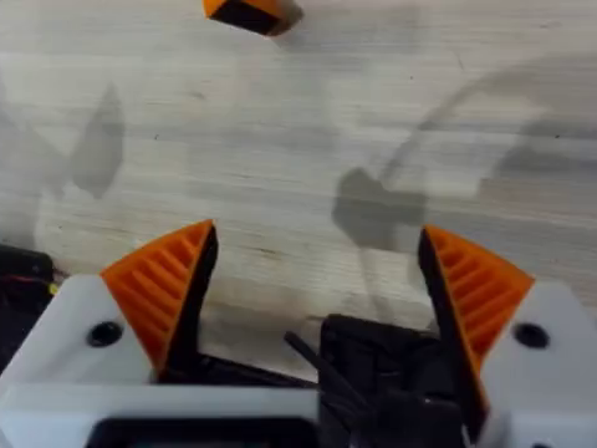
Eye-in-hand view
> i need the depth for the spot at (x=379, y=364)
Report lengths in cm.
Approximately 35.8 cm
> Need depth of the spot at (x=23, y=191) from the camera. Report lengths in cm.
Approximately 46.4 cm
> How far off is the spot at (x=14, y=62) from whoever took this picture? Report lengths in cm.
Approximately 42.6 cm
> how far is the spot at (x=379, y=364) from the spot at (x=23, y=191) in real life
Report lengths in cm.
Approximately 38.6 cm
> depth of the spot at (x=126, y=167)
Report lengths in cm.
Approximately 41.2 cm
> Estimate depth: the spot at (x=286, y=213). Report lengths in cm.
Approximately 36.9 cm
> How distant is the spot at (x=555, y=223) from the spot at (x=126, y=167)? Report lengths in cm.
Approximately 34.9 cm
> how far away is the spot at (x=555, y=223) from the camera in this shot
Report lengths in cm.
Approximately 30.3 cm
